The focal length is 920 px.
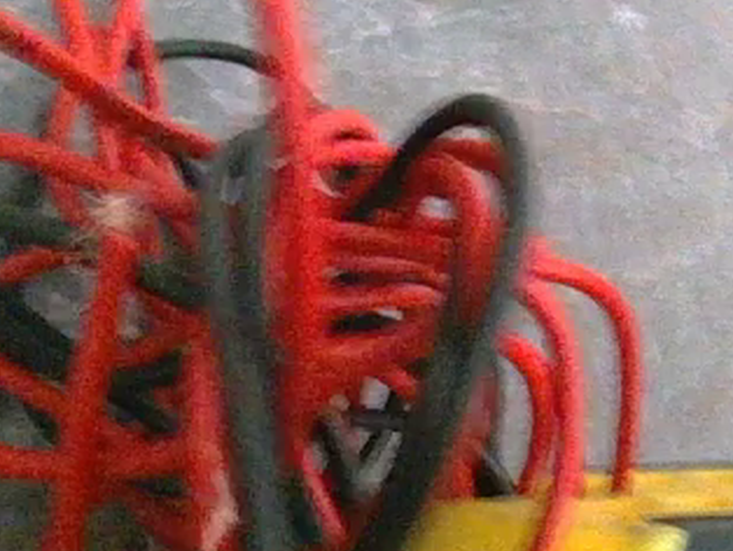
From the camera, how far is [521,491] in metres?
0.140

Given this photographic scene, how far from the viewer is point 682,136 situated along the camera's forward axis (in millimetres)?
355

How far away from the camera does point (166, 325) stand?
4.16 inches

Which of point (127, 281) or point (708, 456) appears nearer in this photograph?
point (127, 281)

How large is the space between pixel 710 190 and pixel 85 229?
1.020ft

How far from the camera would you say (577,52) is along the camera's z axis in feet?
0.960

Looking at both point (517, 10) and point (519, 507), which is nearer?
point (519, 507)

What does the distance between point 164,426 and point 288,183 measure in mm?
35

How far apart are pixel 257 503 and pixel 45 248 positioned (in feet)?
0.172

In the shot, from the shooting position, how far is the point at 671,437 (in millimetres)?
296

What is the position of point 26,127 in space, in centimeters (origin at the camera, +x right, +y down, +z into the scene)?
(-4.9, -2.1, 13.3)

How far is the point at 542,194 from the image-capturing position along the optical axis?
25.6 cm

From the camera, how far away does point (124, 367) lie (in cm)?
10.6

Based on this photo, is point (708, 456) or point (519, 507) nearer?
point (519, 507)

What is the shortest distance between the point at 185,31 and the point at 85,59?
31mm

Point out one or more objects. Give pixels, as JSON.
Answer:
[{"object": "cables", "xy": [316, 279]}]

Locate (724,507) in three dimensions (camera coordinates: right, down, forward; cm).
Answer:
(4.8, 3.1, 12.1)

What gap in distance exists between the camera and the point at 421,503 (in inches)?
3.29
